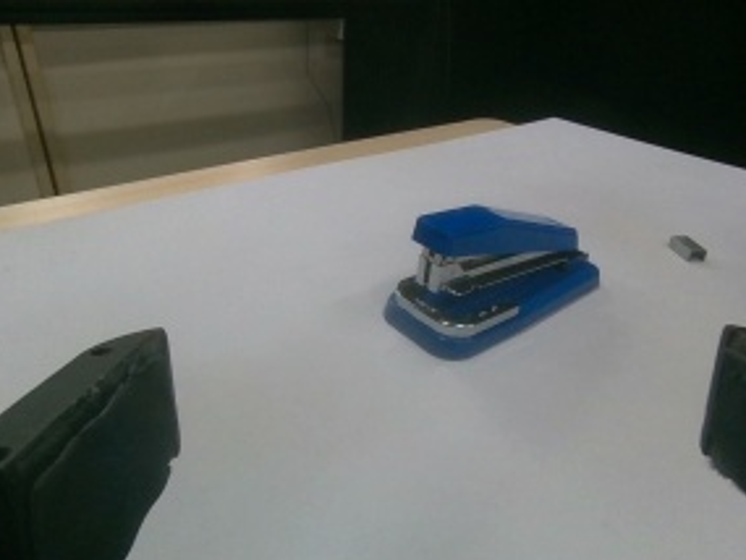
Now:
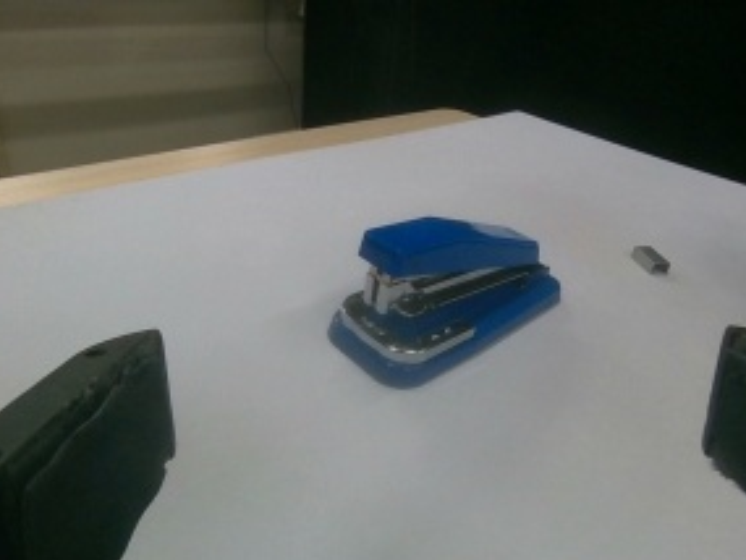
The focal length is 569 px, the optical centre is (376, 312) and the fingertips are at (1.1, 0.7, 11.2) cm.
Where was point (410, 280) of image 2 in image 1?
[459, 261]
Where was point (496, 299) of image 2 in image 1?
[538, 282]
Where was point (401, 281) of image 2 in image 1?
[451, 261]
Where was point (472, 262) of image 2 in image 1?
[516, 246]
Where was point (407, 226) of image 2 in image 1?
[456, 212]
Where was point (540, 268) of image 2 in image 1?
[579, 255]
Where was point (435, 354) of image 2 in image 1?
[483, 329]
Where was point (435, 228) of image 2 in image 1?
[481, 215]
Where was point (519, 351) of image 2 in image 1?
[562, 329]
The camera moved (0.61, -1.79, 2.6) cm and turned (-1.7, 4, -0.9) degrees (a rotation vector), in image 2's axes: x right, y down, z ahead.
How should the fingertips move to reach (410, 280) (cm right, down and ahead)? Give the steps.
In image 1: (459, 261)
Lens distortion: small
With the camera's turn undone = (459, 261) rotated by (1.7, -4, 0.9) degrees = (420, 245)
Disparity in y = 245 - 280 = -35 px
Pixels from centre = 245 - 312 = -67 px
Depth = (focal length * move down - pixels from centre * move ahead) / disparity = (569 * (-1.79) - (-67) * 2.6) / (-35) = (-1018.51 - (-174.2)) / (-35) = -844.31 / (-35) = 24.1 cm
Right of the camera = (x - centre x) * depth / focal length = (410 - 376) * 24.1 / 569 = 1.4 cm
Down from the camera = (y - centre y) * depth / focal length = (280 - 312) * 24.1 / 569 = -1.4 cm
From the fingertips = (right, down, depth) - fingertips = (1.4, -1.4, 24.1) - (1.1, 0.7, 11.2) = (0.3, -2.1, 12.9) cm
If I closed now, would that point be between the fingertips? no
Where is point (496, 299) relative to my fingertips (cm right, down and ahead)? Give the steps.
In image 1: (538, 282)
Lens distortion: small
With the camera's turn undone = (538, 282) rotated by (1.7, -4, 0.9) degrees = (497, 268)
Disparity in y = 268 - 299 = -31 px
Pixels from centre = 268 - 312 = -44 px
Depth = (focal length * move down - pixels from centre * move ahead) / disparity = (569 * (-1.79) - (-44) * 2.6) / (-31) = (-1018.51 - (-114.4)) / (-31) = -904.11 / (-31) = 29.2 cm
Right of the camera = (x - centre x) * depth / focal length = (496 - 376) * 29.2 / 569 = 6.2 cm
Down from the camera = (y - centre y) * depth / focal length = (299 - 312) * 29.2 / 569 = -0.7 cm
From the fingertips = (right, down, depth) - fingertips = (6.2, -0.7, 29.2) - (1.1, 0.7, 11.2) = (5.1, -1.4, 18.0) cm
If I closed now, would that point be between the fingertips? no
